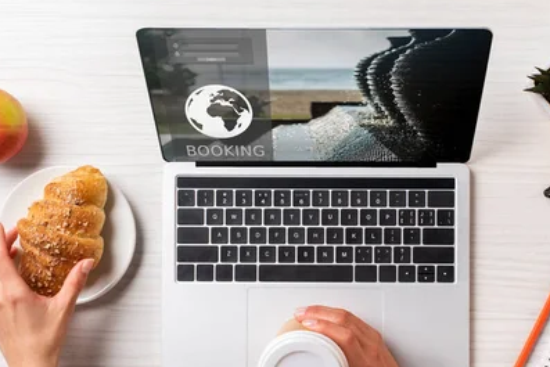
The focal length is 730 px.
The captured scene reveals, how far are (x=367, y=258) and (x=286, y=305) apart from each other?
0.37 feet

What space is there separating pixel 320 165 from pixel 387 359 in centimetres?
24

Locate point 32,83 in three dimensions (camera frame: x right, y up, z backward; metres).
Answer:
(-0.30, 0.12, -0.93)

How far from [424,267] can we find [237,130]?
10.9 inches

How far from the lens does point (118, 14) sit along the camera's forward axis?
926 mm

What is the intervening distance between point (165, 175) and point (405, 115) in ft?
0.97

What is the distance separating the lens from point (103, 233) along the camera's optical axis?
2.95 ft

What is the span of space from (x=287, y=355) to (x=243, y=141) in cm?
27

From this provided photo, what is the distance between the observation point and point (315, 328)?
2.56ft

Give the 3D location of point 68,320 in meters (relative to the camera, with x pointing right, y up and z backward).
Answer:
(-0.24, -0.16, -0.86)

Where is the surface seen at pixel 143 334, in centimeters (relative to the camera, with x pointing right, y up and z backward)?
(-16, -19, -90)

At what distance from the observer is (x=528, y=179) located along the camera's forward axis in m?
0.89

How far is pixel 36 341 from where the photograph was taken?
85cm

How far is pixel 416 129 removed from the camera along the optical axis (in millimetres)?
850

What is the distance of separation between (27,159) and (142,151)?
0.14 metres

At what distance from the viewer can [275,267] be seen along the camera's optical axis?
0.87m

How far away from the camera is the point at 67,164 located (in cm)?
92

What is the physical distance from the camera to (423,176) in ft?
2.86
